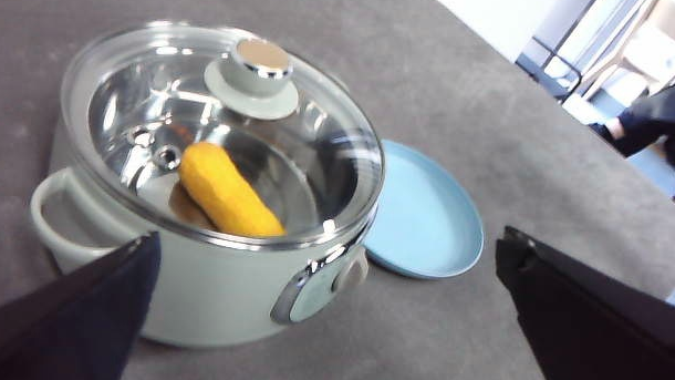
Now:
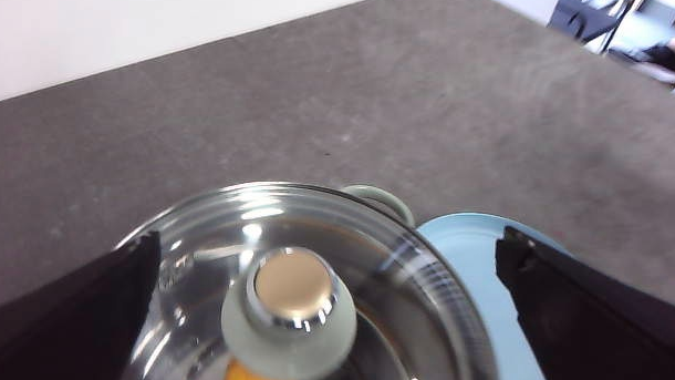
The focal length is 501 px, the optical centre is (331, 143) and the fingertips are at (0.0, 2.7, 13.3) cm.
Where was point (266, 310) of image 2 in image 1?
[241, 61]
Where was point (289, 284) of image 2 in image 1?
[260, 55]
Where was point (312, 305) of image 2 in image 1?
[272, 68]
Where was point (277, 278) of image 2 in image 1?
[253, 50]
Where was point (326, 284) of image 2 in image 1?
[285, 64]
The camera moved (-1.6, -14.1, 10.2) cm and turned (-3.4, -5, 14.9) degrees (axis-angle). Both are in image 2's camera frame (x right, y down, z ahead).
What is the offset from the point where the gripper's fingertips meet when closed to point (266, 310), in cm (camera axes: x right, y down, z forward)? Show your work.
Same point in image 1: (241, 61)
Lens distortion: small
With the camera's turn undone = (241, 61) rotated by (3.4, 5, -14.9) degrees = (263, 52)
Parallax in y = 52 − 310 = -258 px
Pixels from centre = 52 − 143 = -91 px
Depth = (focal length × move down − pixels from centre × move ahead) / parallax = (501 × (-14.1) − (-91) × 10.2) / (-258) = (-7064.1 − (-928.2)) / (-258) = -6135.9 / (-258) = 23.8 cm
Right of the camera = (x − centre x) × depth / focal length = (266 − 331) × 23.8 / 501 = -3.1 cm
Down from the camera = (y − centre y) × depth / focal length = (310 − 143) × 23.8 / 501 = 7.9 cm
From the fingertips = (right, down, depth) − fingertips = (-3.1, 7.9, 23.8) − (0.0, 2.7, 13.3) = (-3.1, 5.2, 10.5) cm
Between the fingers? no
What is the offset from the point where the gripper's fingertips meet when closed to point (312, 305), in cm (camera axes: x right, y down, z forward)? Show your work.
Same point in image 1: (272, 68)
Lens distortion: small
With the camera's turn undone = (272, 68) rotated by (3.4, 5, -14.9) degrees = (294, 51)
Parallax in y = 51 − 305 = -254 px
Pixels from centre = 51 − 143 = -92 px
Depth = (focal length × move down − pixels from centre × move ahead) / parallax = (501 × (-14.1) − (-92) × 10.2) / (-254) = (-7064.1 − (-938.4)) / (-254) = -6125.7 / (-254) = 24.1 cm
Right of the camera = (x − centre x) × depth / focal length = (312 − 331) × 24.1 / 501 = -0.9 cm
Down from the camera = (y − centre y) × depth / focal length = (305 − 143) × 24.1 / 501 = 7.8 cm
From the fingertips = (right, down, depth) − fingertips = (-0.9, 7.8, 24.1) − (0.0, 2.7, 13.3) = (-0.9, 5.1, 10.8) cm
Between the fingers? no
